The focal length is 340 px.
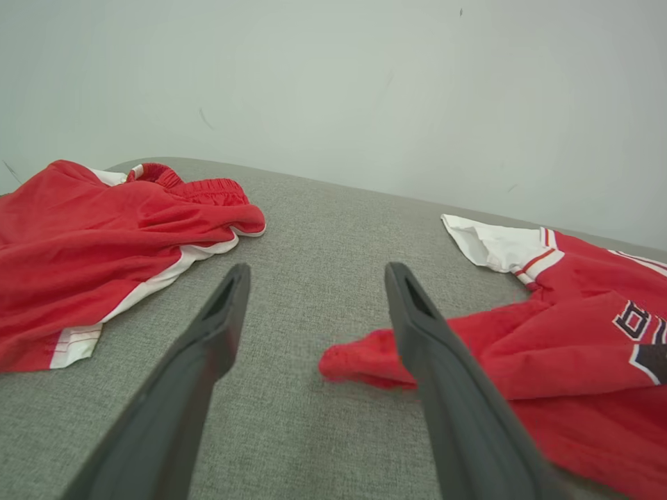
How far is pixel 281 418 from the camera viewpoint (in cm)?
17.3

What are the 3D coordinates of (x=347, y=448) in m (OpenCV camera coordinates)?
(0.007, 0.102, 0.167)

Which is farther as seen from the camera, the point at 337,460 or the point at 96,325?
the point at 96,325

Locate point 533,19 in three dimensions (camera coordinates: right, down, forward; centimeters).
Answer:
(29.1, -33.6, 50.0)

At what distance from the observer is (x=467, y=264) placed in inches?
12.51

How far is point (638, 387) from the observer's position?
0.186 metres

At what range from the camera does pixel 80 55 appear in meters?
0.547

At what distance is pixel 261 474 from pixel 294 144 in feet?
1.782

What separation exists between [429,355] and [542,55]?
2.039 feet

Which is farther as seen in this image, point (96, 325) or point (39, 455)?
point (96, 325)

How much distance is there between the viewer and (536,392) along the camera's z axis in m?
0.187

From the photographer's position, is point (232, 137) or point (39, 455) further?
point (232, 137)

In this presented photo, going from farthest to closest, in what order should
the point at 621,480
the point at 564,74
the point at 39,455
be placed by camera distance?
the point at 564,74 → the point at 621,480 → the point at 39,455

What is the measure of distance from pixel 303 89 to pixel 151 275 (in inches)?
17.86

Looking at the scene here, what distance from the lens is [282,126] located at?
0.591 m

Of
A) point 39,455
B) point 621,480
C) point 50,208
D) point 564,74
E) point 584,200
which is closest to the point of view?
point 39,455

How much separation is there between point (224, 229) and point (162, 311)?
76 millimetres

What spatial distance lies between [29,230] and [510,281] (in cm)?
40.9

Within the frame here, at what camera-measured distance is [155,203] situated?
0.238 m

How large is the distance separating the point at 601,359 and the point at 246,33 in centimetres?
60.3

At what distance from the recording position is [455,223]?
383 millimetres

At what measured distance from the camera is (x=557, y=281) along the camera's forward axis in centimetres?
28.8

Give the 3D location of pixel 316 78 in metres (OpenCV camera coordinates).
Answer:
(-0.029, -0.281, 0.555)
